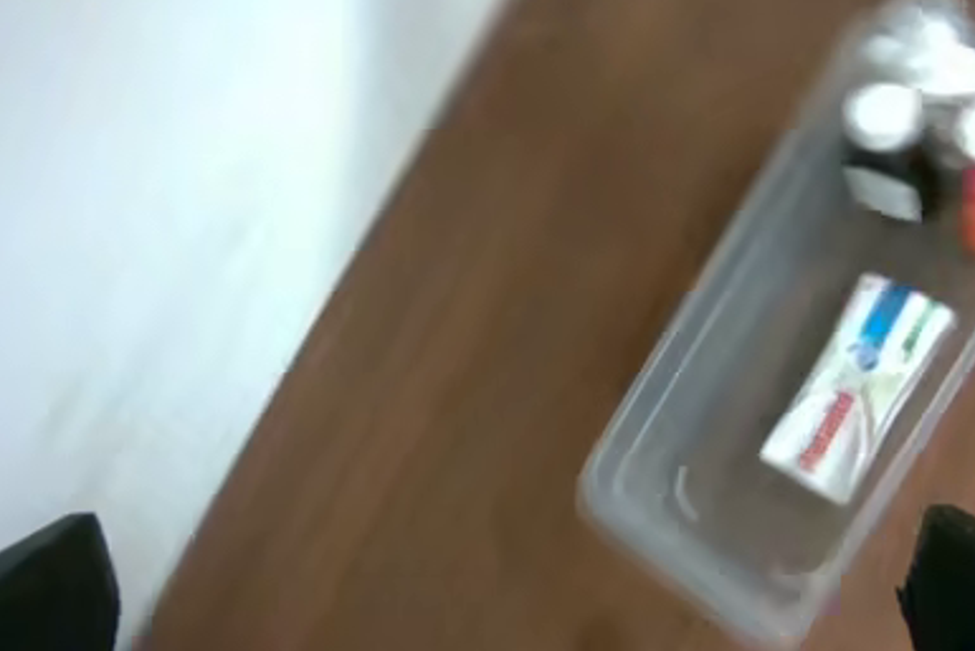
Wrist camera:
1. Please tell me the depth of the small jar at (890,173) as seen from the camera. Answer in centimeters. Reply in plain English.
The camera sees the small jar at (890,173) at a depth of 43.4 cm.
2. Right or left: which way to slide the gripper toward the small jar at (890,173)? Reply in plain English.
The small jar at (890,173) is positioned to the gripper's right.
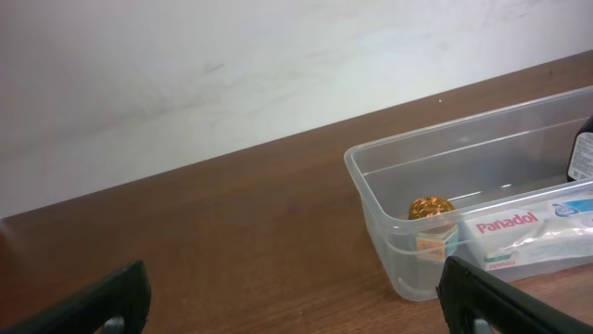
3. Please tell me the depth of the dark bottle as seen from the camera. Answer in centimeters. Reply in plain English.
The camera sees the dark bottle at a depth of 30.9 cm.
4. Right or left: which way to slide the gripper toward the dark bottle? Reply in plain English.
The dark bottle is positioned to the gripper's right.
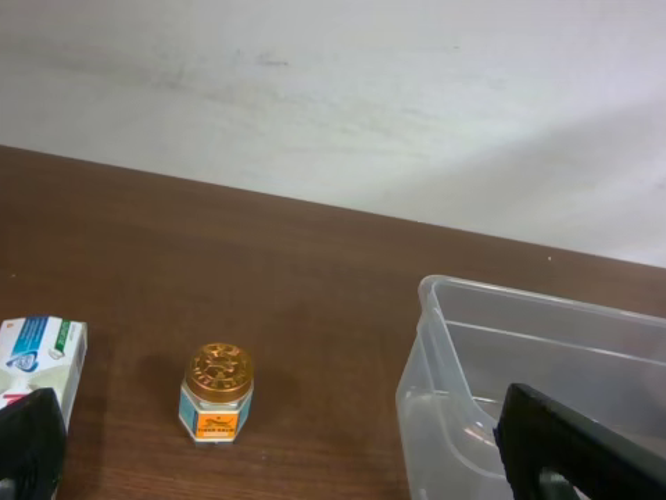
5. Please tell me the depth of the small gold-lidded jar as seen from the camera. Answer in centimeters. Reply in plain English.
The camera sees the small gold-lidded jar at a depth of 25.5 cm.
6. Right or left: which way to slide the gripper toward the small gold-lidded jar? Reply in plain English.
The small gold-lidded jar is positioned to the gripper's left.
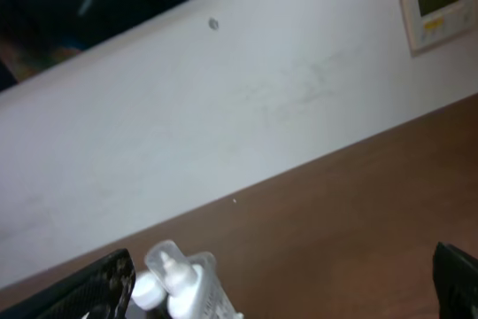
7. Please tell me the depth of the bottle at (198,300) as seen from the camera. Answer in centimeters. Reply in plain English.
The camera sees the bottle at (198,300) at a depth of 26.9 cm.
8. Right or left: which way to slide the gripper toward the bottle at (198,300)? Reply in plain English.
The bottle at (198,300) is positioned to the gripper's left.
